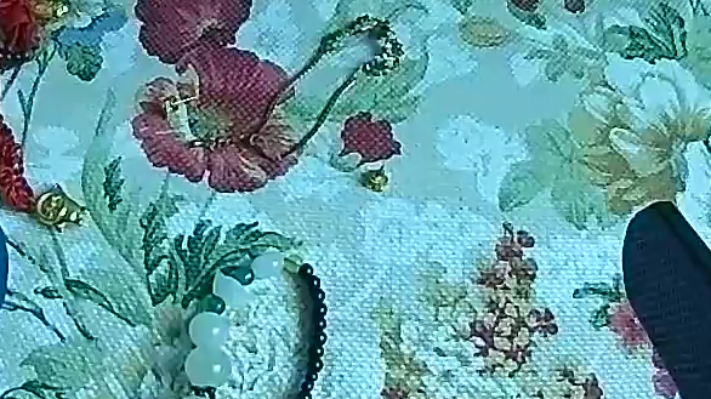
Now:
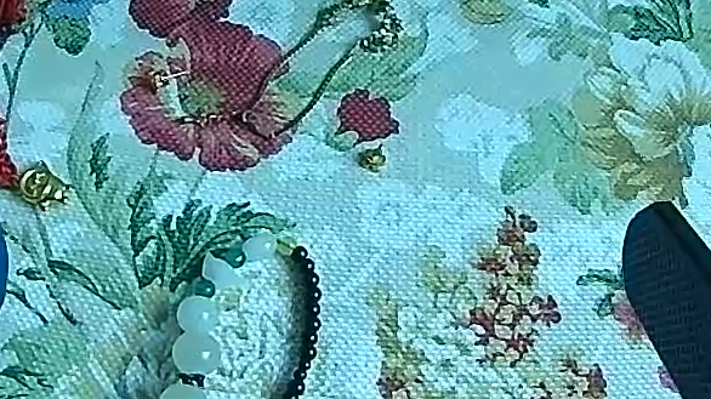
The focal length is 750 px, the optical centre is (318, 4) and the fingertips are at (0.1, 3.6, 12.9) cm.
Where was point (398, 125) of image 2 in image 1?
[400, 146]
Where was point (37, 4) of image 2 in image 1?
[49, 32]
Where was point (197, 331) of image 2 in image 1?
[208, 346]
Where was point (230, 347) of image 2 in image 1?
[240, 361]
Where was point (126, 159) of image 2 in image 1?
[139, 181]
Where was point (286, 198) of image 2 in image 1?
[293, 217]
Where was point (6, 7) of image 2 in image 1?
[20, 36]
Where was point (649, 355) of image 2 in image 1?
[643, 363]
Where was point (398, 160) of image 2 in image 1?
[400, 180]
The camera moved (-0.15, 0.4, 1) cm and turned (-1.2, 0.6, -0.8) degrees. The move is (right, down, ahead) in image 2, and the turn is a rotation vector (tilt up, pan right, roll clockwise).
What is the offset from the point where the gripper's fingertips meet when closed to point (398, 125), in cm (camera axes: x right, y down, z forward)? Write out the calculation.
Same point in image 1: (400, 146)
Lens distortion: small
Without the rotation = (400, 146) rotated by (1.2, -0.6, 0.8) degrees = (390, 131)
Disparity in x = 390 - 398 = -8 px, too small to triangulate
Depth ≈ 25.1 cm
Right of the camera = (x - centre x) · depth / focal length = (398 - 318) · 25.1 / 750 = 2.7 cm
Down from the camera = (y - centre y) · depth / focal length = (125 - 4) · 25.1 / 750 = 4.0 cm
From the fingertips = (right, down, depth) - fingertips = (2.7, 4.0, 25.1) - (0.1, 3.6, 12.9) = (2.6, 0.4, 12.2) cm
Would closing now pinch that exact spot? no
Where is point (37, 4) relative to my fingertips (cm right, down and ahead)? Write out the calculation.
Same point in image 1: (49, 32)
Lens distortion: small
Without the rotation = (49, 32) rotated by (1.2, -0.6, 0.8) degrees = (40, 13)
Disparity in y = 13 - 4 = 9 px, too small to triangulate
Depth ≈ 28.5 cm
Right of the camera ≈ -11.3 cm
Down from the camera ≈ 0.0 cm
From the fingertips = (right, down, depth) - fingertips = (-11.3, 0.0, 28.5) - (0.1, 3.6, 12.9) = (-11.4, -3.6, 15.6) cm
Would closing now pinch that exact spot? no
